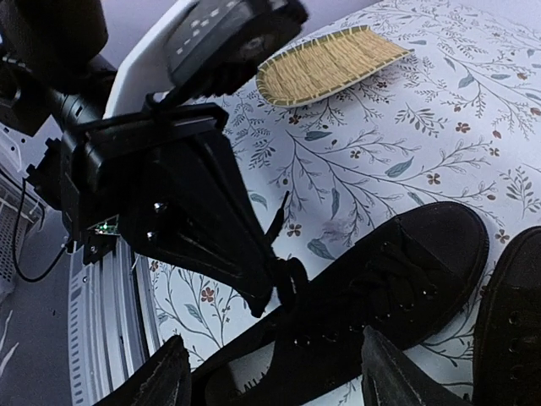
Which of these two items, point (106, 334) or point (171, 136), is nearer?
point (171, 136)

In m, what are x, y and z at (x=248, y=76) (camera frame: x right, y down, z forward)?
(-0.010, -0.054, 0.117)

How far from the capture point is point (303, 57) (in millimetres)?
416

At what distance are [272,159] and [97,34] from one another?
0.240m

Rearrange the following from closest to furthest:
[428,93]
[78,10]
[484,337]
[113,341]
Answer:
[78,10], [484,337], [113,341], [428,93]

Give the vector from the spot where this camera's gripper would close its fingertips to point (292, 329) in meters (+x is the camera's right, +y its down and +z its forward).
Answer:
(0.011, 0.022, 0.063)

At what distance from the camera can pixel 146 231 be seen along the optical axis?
13.4 cm

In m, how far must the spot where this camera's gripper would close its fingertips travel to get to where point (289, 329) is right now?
0.068

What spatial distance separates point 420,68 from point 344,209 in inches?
9.57

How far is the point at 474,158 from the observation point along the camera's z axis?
0.747 feet

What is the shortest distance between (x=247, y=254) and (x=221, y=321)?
0.148 meters

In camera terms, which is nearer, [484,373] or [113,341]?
[484,373]

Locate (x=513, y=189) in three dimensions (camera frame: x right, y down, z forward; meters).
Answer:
(0.215, -0.010, 0.194)

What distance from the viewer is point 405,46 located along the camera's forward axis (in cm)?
37.3

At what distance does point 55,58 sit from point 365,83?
0.354m

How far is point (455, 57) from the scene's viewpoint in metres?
0.317

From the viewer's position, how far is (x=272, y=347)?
0.529 feet

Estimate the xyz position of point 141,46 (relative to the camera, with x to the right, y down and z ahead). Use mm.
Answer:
(-52, -62, 96)

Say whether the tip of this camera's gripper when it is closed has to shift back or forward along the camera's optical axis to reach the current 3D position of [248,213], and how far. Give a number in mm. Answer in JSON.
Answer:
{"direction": "forward", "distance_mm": 38}

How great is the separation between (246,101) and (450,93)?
303mm

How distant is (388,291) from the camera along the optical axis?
0.510 ft

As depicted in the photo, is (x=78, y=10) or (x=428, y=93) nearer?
(x=78, y=10)

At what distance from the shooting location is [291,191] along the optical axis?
11.71 inches

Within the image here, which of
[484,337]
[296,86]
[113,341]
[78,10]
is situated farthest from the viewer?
[296,86]

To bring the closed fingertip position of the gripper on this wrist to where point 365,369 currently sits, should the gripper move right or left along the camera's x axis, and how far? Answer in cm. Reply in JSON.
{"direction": "right", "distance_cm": 3.3}

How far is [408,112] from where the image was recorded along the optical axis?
29.4 cm

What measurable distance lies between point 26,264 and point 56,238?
140mm
